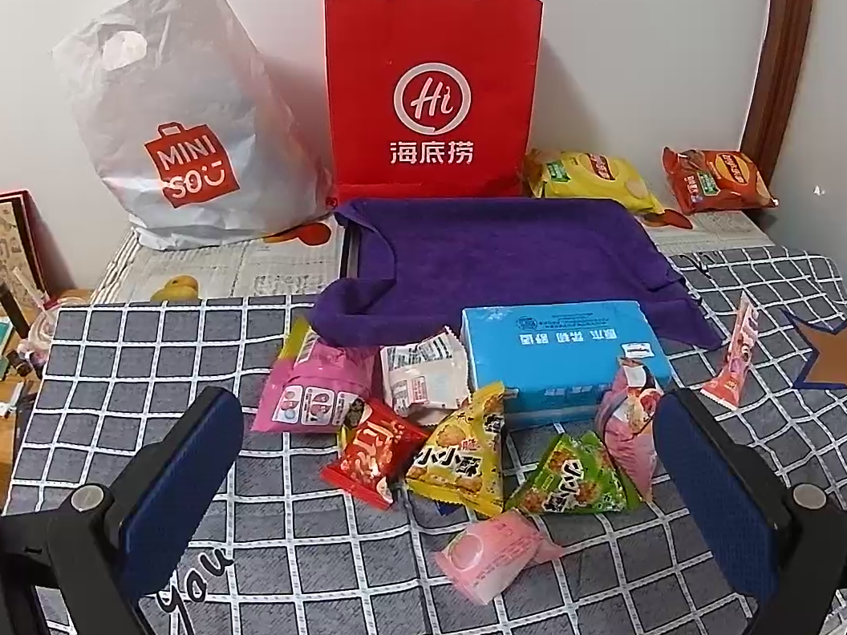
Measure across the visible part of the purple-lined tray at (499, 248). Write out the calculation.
True size ≈ 35.0 cm
Edge pixels: (343, 273), (682, 274)
Apparent size = sqrt((682 - 343)^2 + (274 - 273)^2) = 339 px
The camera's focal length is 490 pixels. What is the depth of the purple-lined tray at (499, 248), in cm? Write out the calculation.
Distance from the camera = focal length * true size / apparent size = 490 * 35.0 / 339 = 50.6 cm
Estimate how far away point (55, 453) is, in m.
0.280
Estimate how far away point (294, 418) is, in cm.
31.4
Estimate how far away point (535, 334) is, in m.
0.366
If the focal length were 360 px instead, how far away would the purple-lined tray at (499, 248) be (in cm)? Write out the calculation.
Distance from the camera = focal length * true size / apparent size = 360 * 35.0 / 339 = 37.2 cm
